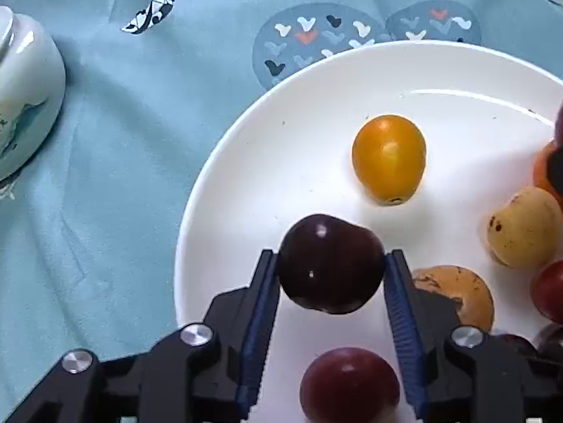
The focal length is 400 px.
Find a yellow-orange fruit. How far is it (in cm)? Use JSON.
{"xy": [389, 158], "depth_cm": 18.3}
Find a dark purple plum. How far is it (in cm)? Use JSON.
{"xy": [331, 264], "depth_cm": 10.0}
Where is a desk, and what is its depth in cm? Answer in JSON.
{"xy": [121, 148], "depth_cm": 22.9}
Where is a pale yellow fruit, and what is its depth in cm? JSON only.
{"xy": [524, 227], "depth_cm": 16.1}
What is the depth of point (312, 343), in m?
0.168
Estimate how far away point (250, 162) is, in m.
0.201
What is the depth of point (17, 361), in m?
0.155
